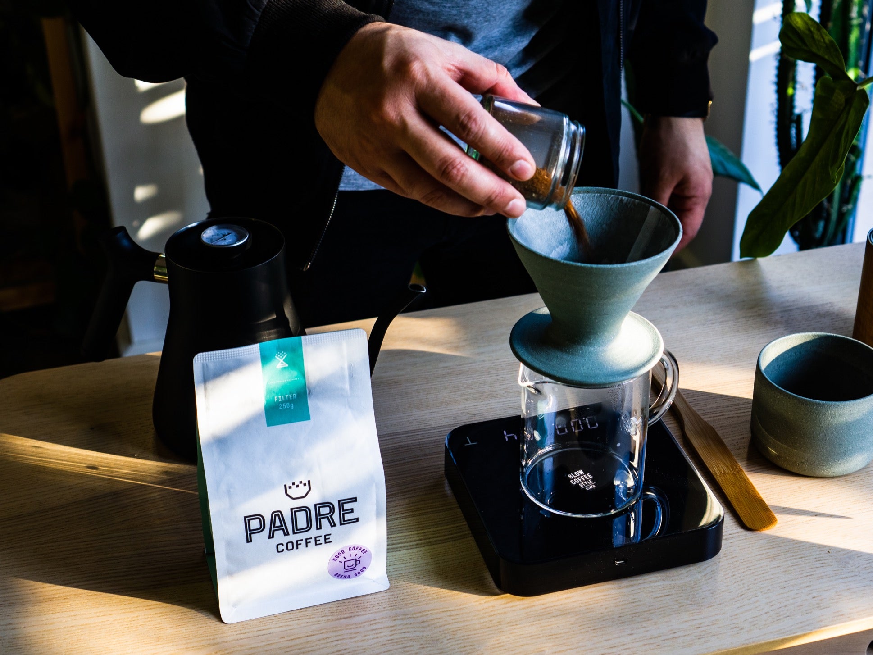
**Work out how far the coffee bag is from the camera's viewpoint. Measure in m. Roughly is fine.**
0.93

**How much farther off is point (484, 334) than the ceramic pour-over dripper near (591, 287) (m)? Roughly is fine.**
0.35

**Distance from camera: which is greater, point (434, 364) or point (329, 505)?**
point (434, 364)

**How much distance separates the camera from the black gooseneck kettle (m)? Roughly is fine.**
1.00

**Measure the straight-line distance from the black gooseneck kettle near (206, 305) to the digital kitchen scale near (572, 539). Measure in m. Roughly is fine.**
0.31

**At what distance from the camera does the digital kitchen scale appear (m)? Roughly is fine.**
0.98

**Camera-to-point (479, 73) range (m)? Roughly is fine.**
1.04

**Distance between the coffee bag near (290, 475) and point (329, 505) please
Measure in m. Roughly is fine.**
0.04

